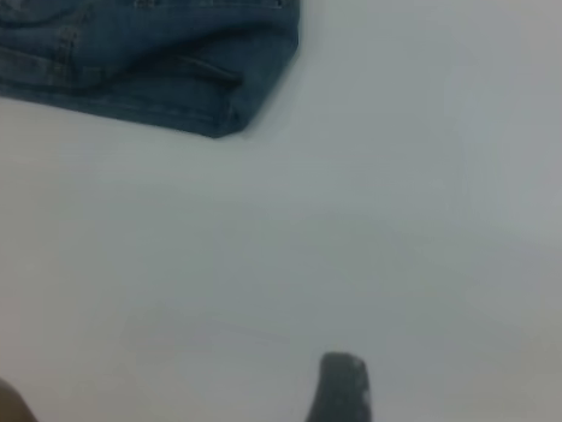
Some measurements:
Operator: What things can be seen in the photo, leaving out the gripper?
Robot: A folded denim garment, a pale flat surface, and a brownish object at the bottom left edge
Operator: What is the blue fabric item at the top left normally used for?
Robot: Being worn as clothing
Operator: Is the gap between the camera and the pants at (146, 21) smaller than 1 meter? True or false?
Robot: true
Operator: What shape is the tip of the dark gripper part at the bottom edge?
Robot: Narrow with a blunt, rounded end
